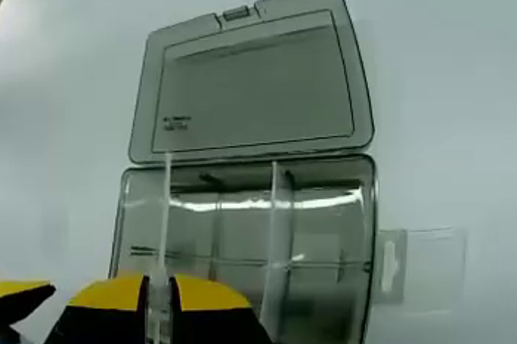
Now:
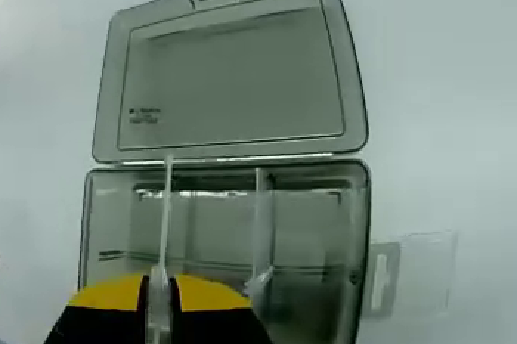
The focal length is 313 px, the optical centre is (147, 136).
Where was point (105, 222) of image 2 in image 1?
[138, 218]
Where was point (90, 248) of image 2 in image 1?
[123, 244]
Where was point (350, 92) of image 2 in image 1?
[357, 96]
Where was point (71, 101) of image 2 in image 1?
[109, 114]
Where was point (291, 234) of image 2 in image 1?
[308, 230]
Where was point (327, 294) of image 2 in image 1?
[343, 289]
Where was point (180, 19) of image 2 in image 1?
[209, 38]
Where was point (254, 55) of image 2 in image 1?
[274, 68]
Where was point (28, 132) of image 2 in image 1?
[68, 142]
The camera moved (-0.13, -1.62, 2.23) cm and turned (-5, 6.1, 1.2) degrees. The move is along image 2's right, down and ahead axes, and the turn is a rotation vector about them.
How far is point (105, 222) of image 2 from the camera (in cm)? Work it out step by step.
Same point in image 1: (138, 218)
Lens distortion: small
With the camera's turn undone = (138, 218) rotated by (5, -6.1, -1.2) degrees = (106, 190)
Parallax in y = 190 − 222 = -32 px
Pixels from centre = 190 − 136 = 54 px
Depth = (focal length × move down − pixels from centre × move ahead) / parallax = (313 × (-1.62) − 54 × 2.23) / (-32) = (-507.06 − 120.42) / (-32) = -627.48 / (-32) = 19.6 cm
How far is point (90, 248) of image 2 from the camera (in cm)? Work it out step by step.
Same point in image 1: (123, 244)
Lens distortion: too large to triangulate
Depth by eye ≈ 18.8 cm
